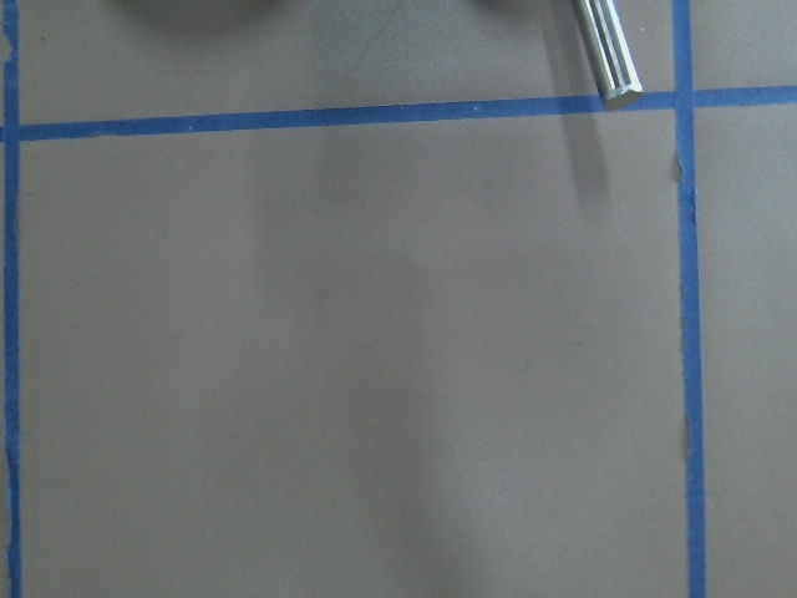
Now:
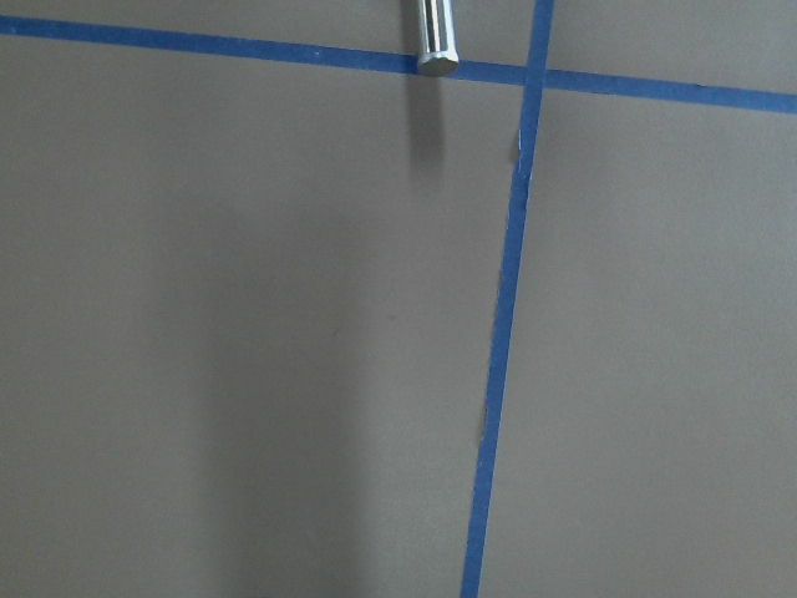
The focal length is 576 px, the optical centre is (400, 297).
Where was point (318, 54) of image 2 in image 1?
[476, 108]
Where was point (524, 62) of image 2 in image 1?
[672, 87]
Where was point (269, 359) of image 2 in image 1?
[466, 401]
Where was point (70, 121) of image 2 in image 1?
[251, 202]
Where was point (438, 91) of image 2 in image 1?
[595, 125]
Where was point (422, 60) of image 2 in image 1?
[610, 96]
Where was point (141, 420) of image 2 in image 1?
[347, 478]
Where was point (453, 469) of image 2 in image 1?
[664, 486]
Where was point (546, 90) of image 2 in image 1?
[696, 110]
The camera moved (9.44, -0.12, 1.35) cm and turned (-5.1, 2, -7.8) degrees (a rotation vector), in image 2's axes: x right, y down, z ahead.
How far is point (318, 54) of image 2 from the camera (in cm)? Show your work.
Match in image 1: (476, 108)
Lens distortion: small
Without the rotation = (476, 108) rotated by (5.1, -2, 7.8) degrees = (487, 62)
Parallax in x = 487 - 318 = 169 px
Pixels from centre = 487 - 400 = 87 px
Depth = (focal length × move right - pixels from centre × move ahead) / parallax = (576 × 9.44 - 87 × 1.35) / 169 = (5437.44 - 117.45) / 169 = 5319.99 / 169 = 31.5 cm
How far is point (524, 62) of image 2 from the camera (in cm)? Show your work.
Match in image 1: (672, 87)
Lens distortion: small
Without the rotation = (672, 87) rotated by (5.1, -2, 7.8) degrees = (686, 70)
Parallax in x = 686 - 524 = 162 px
Pixels from centre = 686 - 400 = 286 px
Depth = (focal length × move right - pixels from centre × move ahead) / parallax = (576 × 9.44 - 286 × 1.35) / 162 = (5437.44 - 386.1) / 162 = 5051.34 / 162 = 31.2 cm
